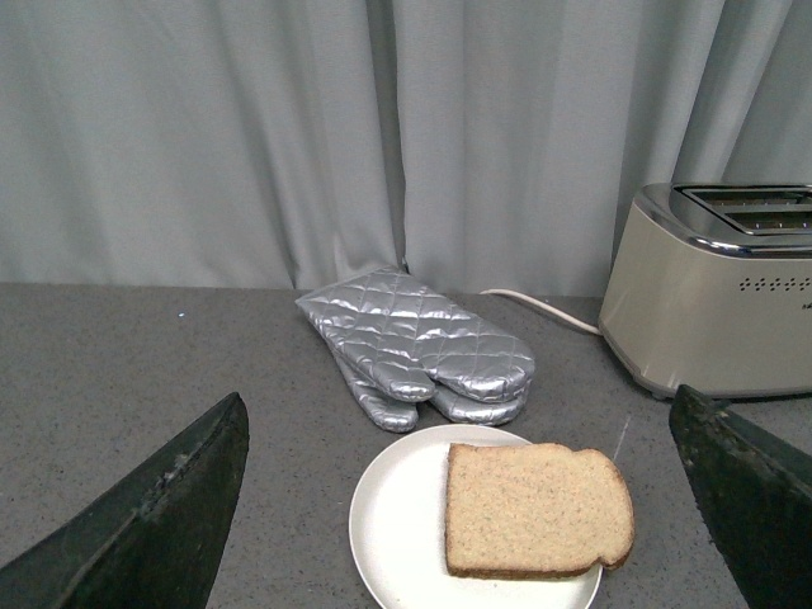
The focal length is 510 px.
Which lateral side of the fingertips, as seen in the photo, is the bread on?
Right
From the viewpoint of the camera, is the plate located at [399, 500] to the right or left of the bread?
Left
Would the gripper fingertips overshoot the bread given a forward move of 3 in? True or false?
False
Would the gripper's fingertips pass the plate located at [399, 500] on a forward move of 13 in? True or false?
True
